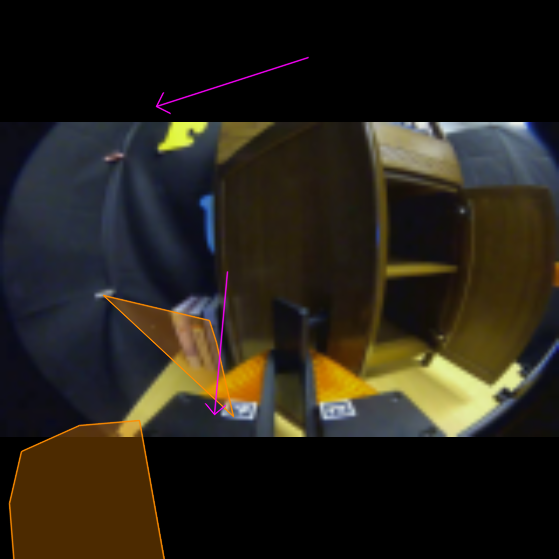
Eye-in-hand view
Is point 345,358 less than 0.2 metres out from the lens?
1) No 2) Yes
2
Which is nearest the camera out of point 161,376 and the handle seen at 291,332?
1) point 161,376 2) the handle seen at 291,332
2
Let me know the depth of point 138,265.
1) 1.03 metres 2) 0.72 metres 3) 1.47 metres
2
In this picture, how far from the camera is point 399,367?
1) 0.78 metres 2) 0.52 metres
2
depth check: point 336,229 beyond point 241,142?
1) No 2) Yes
1
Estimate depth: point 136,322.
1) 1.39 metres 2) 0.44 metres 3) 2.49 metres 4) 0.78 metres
4
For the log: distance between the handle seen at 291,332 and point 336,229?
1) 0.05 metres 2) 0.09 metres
2
